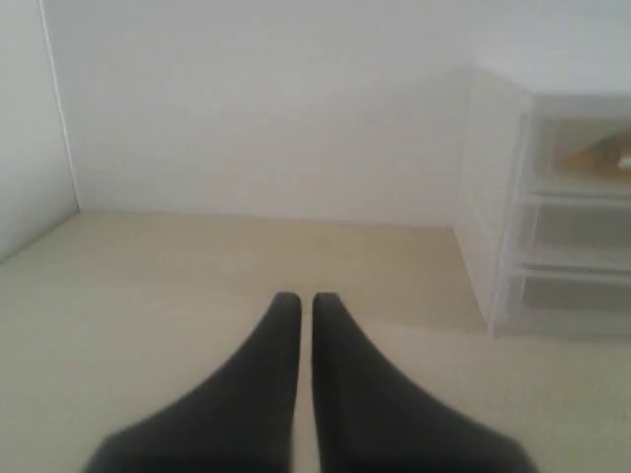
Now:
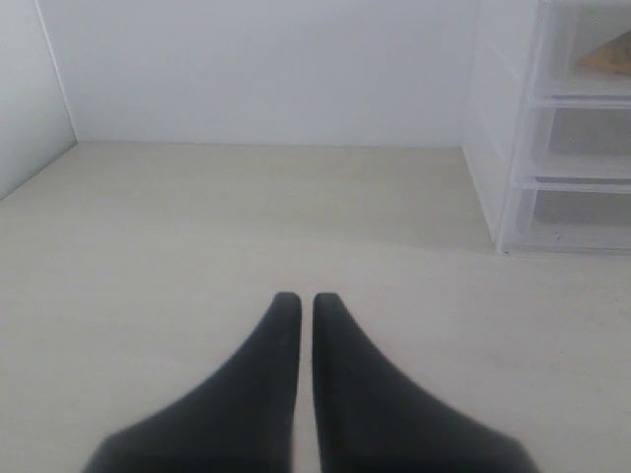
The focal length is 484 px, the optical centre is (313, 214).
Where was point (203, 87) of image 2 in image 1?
[208, 162]
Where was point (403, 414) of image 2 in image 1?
on the gripper
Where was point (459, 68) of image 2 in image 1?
[450, 156]
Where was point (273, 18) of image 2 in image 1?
[278, 103]
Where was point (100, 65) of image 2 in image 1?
[110, 138]
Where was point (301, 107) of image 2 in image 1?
[300, 185]
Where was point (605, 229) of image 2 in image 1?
[591, 316]
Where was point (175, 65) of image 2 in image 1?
[182, 141]
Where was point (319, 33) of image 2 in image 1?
[320, 118]
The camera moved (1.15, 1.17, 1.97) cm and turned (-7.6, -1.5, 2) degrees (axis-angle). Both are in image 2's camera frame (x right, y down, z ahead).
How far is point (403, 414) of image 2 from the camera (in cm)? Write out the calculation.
In image 1: it moves with the camera, so can't triangulate
Depth ≈ 6.4 cm
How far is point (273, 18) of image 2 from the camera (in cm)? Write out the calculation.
In image 1: (278, 103)
Lens distortion: small
Without the rotation = (278, 103) rotated by (7.6, 1.5, -2) degrees = (284, 34)
Disparity in y = 34 − 18 = 16 px
Pixels from centre = 34 − 214 = -180 px
Depth = (focal length × move down − pixels from centre × move ahead) / disparity = (484 × 1.17 − (-180) × 1.97) / 16 = (566.28 − (-354.6)) / 16 = 920.88 / 16 = 57.6 cm
